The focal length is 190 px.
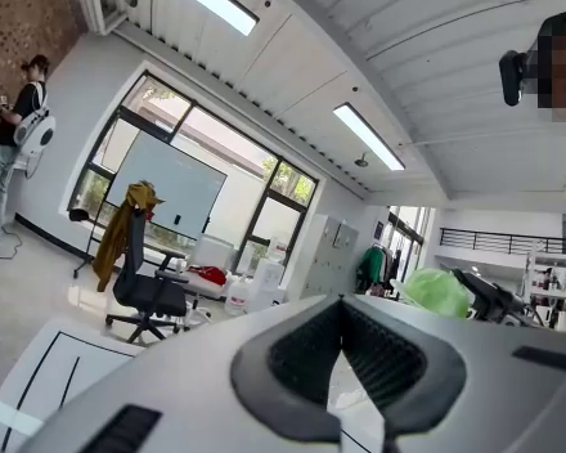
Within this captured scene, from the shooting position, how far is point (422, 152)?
179.9 cm

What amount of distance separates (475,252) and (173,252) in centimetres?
785.9

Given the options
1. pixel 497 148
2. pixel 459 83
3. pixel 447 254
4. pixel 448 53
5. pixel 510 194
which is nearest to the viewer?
pixel 448 53

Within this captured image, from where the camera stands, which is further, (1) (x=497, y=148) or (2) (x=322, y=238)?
(2) (x=322, y=238)

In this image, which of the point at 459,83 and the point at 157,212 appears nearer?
the point at 459,83

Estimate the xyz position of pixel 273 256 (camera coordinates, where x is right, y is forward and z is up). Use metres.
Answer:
(-0.148, 2.948, -0.449)

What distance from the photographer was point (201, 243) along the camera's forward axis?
7.764 feet

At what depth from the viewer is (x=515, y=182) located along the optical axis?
1.403 metres

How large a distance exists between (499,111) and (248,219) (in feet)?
11.989

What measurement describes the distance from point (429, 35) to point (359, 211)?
3.709 meters

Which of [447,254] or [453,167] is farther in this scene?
[447,254]

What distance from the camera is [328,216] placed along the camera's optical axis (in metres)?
3.215

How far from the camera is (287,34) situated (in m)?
1.291

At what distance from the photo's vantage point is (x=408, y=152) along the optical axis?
216.2 cm

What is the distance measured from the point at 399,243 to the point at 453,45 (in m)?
5.277

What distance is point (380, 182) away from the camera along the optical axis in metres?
3.459

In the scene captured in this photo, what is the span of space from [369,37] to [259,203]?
9.234ft

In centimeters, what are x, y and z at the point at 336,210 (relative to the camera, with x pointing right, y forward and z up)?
(108.6, 386.9, 32.4)

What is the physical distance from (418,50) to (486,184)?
2.354m

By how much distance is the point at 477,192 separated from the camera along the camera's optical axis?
80.91 inches

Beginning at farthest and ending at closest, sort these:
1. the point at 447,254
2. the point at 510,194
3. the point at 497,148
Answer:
the point at 447,254
the point at 510,194
the point at 497,148

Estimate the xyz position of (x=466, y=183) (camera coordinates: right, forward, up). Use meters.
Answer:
(2.757, 2.061, 0.608)

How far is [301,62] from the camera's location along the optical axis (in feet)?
5.142
